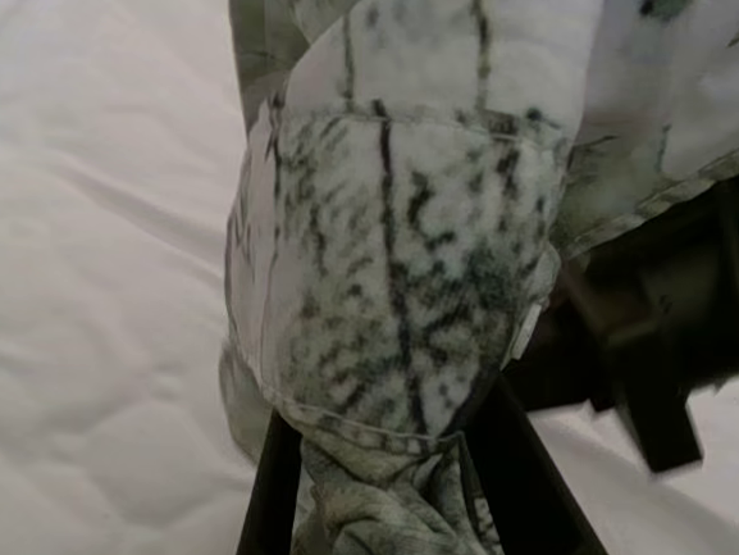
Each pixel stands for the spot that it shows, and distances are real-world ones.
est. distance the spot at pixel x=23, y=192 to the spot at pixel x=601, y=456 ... 38.6 cm.
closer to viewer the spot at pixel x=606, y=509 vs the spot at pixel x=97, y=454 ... The spot at pixel x=97, y=454.
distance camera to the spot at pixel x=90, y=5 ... 62.2 cm.
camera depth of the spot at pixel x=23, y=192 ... 49.8 cm.
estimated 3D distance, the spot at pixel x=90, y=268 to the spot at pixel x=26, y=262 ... 3.6 cm.
